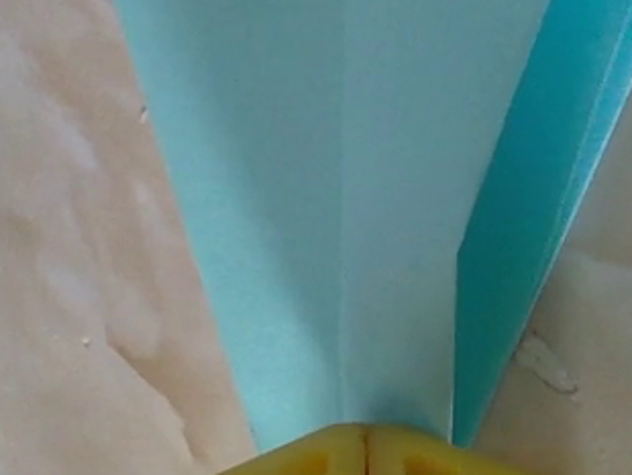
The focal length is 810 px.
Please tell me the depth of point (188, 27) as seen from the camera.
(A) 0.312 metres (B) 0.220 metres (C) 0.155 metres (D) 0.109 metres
D
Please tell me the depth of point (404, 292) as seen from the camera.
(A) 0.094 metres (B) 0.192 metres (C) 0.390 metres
A
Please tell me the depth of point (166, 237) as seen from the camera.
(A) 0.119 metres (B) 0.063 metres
A
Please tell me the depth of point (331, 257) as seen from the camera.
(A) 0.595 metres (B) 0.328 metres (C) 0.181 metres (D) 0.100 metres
D
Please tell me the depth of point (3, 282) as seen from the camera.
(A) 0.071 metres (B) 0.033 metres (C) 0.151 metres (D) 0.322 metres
C
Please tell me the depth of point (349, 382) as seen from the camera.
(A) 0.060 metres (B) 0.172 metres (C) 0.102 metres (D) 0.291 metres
C
